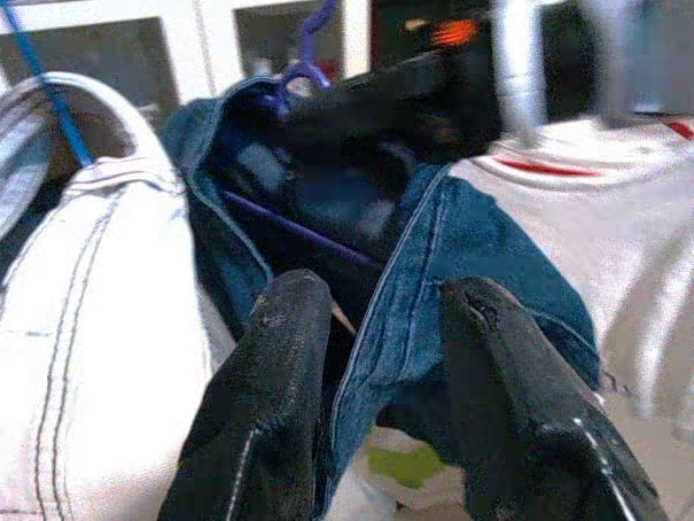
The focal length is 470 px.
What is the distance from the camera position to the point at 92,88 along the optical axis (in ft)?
0.613

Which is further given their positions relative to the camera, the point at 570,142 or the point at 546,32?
the point at 570,142

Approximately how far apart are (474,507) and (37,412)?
0.116m

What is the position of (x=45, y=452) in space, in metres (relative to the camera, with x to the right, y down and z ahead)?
(-0.080, 0.051, 0.124)

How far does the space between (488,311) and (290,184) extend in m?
0.174

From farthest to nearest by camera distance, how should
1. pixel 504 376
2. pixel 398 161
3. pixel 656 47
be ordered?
1. pixel 398 161
2. pixel 656 47
3. pixel 504 376

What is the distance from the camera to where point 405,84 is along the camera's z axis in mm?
183

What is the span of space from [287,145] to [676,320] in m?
0.388

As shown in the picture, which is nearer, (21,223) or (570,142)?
(21,223)

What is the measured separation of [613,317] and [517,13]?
37.5 cm

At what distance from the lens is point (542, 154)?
0.396 m

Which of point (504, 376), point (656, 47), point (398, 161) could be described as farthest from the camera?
point (398, 161)

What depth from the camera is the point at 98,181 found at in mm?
167

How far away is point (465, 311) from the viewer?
81 mm

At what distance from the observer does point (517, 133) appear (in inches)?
6.93

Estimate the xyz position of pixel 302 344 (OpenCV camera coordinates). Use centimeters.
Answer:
(-0.7, 1.3, 7.2)

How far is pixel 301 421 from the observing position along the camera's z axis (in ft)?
0.214

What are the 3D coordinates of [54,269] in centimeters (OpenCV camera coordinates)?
(-9.1, 0.3, 14.4)

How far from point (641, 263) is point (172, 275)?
0.411 m

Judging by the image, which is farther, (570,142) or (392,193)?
(570,142)

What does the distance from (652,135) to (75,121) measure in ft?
1.323

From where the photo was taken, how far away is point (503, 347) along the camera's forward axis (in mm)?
70

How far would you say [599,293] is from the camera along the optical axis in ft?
1.454
